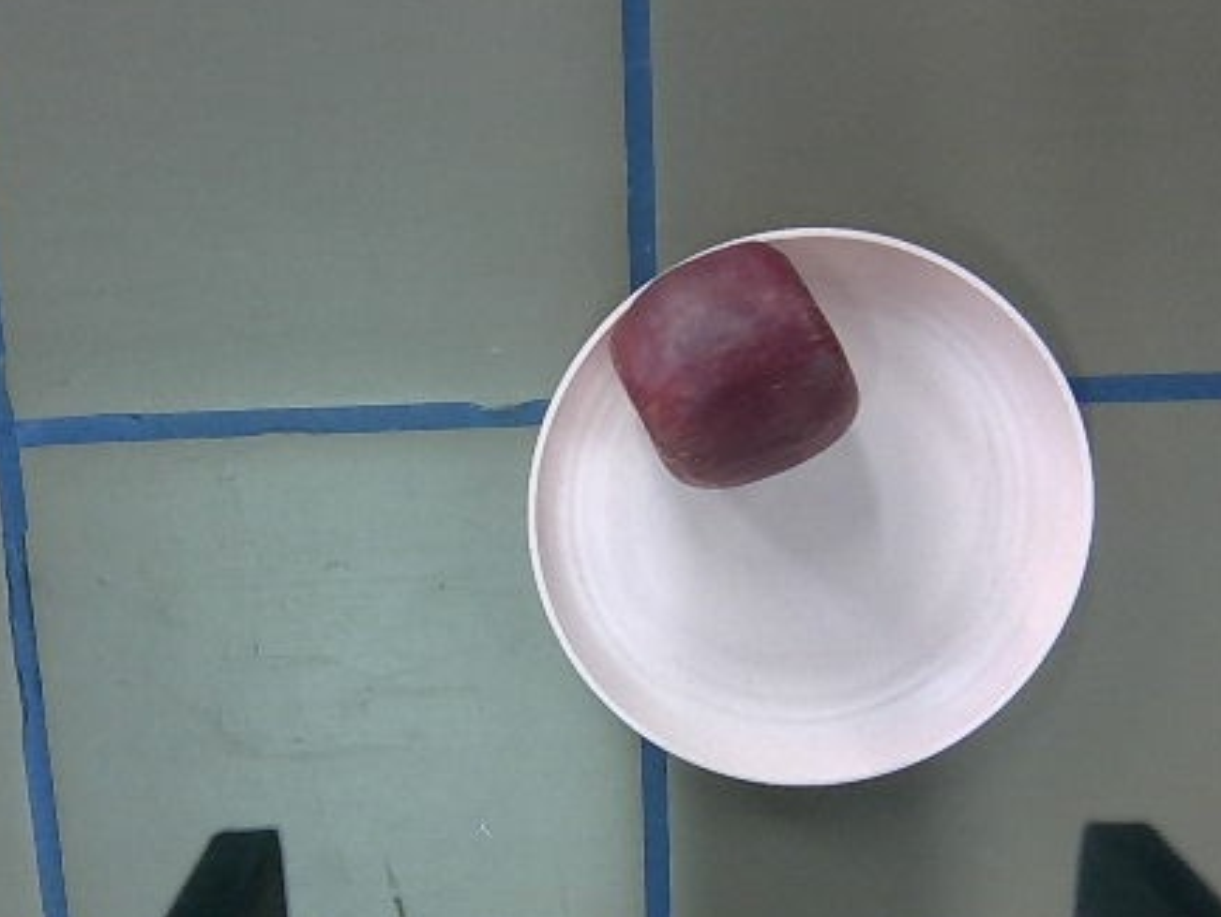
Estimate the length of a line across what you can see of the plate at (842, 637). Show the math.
Real span ≈ 19.6 cm
Edge pixels: (557, 638), (1068, 382)
Span in pixels = sqrt((1068 - 557)^2 + (638 - 382)^2) = 572 px
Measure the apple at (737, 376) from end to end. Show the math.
Real span ≈ 7.2 cm
Edge pixels: (679, 265), (785, 467)
Span in pixels = sqrt((785 - 679)^2 + (467 - 265)^2) = 228 px
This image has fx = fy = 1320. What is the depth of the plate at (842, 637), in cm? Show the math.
Distance from the camera = focal length * real span / span in pixels = 1320 * 19.6 / 572 = 45.2 cm
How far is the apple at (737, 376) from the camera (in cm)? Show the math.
Distance from the camera = focal length * real span / span in pixels = 1320 * 7.2 / 228 = 41.7 cm
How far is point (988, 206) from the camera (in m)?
0.467
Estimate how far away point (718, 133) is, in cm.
46.4
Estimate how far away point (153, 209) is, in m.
0.472
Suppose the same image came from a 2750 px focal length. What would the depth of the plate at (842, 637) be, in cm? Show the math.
Distance from the camera = focal length * real span / span in pixels = 2750 * 19.6 / 572 = 94.2 cm
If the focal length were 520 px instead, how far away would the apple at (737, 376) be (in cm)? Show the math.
Distance from the camera = focal length * real span / span in pixels = 520 * 7.2 / 228 = 16.4 cm
